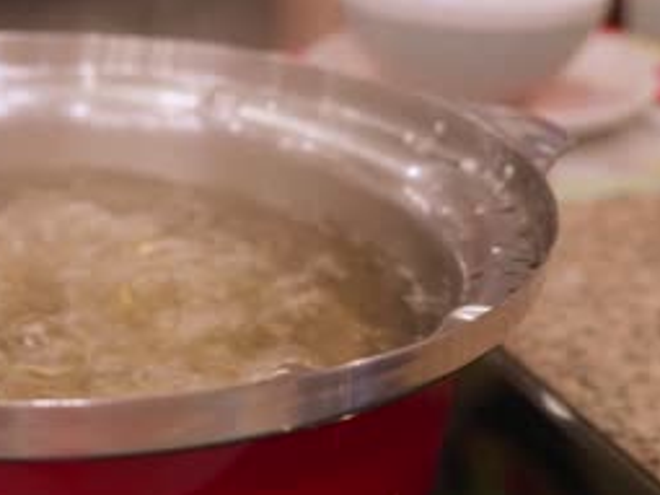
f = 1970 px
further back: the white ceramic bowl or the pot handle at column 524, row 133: The white ceramic bowl
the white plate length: 14.8 centimeters
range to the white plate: 82.7 centimeters
